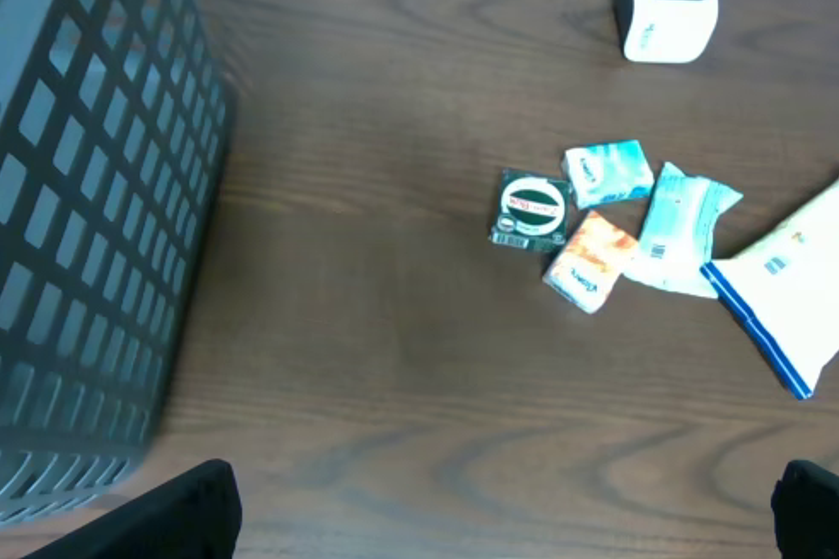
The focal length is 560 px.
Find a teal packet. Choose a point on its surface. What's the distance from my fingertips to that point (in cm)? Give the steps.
Where the fingertips would meet: at (497, 493), depth ≈ 9.5 cm
Teal packet: at (534, 203), depth ≈ 48.1 cm
Ahead = object depth - fingertip depth = 48.1 - 9.5 = 38.6 cm
Right of the fingertips ≈ 2.9 cm
Down from the fingertips ≈ -11.5 cm
Total distance = sqrt(ahead^2 + right^2 + down^2) = sqrt(38.6^2 + 2.9^2 + (-11.5)^2) = 40.4 cm
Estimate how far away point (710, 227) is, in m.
0.483
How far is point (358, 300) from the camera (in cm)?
45.5
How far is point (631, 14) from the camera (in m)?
0.543
